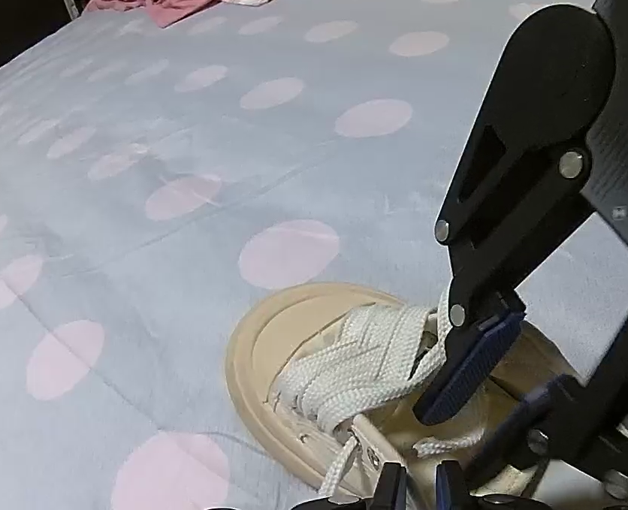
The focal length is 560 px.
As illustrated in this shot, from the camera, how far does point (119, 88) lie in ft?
2.608

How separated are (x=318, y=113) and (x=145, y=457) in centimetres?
36.8

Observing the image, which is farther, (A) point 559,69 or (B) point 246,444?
(B) point 246,444

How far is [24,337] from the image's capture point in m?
0.417

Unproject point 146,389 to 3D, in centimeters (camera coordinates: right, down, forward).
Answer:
(-10.8, 8.1, 34.1)

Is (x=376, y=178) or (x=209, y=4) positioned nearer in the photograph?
(x=376, y=178)

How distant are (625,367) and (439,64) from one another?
1.701ft

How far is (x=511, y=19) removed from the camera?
0.644 metres

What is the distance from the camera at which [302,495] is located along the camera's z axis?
260 mm

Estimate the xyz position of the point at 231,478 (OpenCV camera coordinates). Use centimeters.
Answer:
(-4.6, 11.4, 27.8)

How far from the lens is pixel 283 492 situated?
264 millimetres

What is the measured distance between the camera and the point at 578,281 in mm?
319

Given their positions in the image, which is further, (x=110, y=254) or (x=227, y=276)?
(x=110, y=254)

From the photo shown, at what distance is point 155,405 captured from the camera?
0.329m

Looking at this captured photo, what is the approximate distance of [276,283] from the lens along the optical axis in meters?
0.379

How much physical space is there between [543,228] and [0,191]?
70.8 cm

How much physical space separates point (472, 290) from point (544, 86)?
2.65 inches

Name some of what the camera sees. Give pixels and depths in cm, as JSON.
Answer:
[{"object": "shoe", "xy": [301, 366], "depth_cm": 22.9}, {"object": "dotted bed", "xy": [85, 230], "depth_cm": 50.8}]
